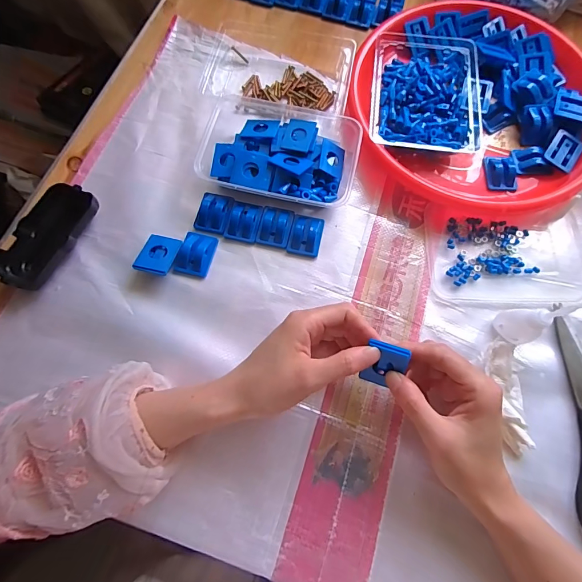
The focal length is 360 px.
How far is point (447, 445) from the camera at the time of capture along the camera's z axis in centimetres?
26.7

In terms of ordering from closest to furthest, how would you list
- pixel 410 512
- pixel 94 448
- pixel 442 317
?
pixel 94 448 → pixel 410 512 → pixel 442 317

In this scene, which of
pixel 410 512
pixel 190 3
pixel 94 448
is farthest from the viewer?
pixel 190 3

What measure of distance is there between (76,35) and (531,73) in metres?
1.092

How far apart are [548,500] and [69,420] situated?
394 mm

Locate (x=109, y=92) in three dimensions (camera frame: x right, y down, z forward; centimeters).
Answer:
(-22.3, -24.9, 44.2)

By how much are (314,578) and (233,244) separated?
303 millimetres

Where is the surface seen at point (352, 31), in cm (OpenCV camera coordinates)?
(8.4, -35.5, 45.5)

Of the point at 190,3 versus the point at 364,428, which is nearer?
the point at 364,428

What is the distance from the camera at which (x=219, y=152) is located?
15.39 inches

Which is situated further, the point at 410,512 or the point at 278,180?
the point at 278,180

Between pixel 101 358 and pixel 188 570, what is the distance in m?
0.239

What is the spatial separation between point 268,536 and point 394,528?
106 millimetres

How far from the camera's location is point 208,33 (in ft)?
1.513

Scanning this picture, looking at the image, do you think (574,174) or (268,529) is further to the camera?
(574,174)

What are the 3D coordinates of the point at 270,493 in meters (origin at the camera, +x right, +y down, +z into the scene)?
(-0.016, 0.172, 0.331)

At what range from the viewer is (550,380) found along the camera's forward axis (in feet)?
1.116

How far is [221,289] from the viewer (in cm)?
37.5

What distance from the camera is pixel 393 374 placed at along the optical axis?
29.3 centimetres

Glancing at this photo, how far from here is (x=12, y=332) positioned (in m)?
0.376

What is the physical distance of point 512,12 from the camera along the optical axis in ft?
1.361

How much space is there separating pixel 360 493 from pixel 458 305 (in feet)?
0.650

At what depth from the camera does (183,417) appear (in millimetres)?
291
